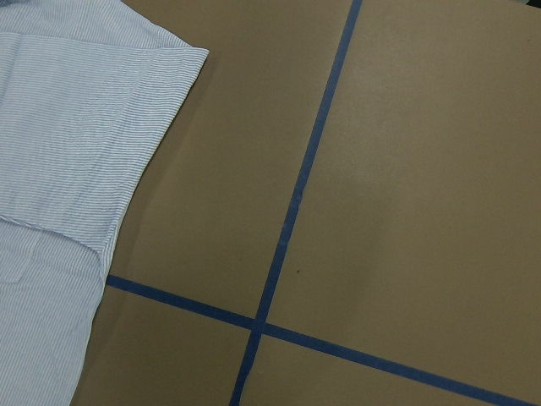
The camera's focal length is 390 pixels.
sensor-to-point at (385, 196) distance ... 14.8 in.
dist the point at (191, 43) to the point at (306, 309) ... 11.5 in.
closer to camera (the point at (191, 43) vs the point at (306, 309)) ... The point at (306, 309).
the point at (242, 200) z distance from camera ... 14.7 in.
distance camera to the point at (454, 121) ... 15.4 in.
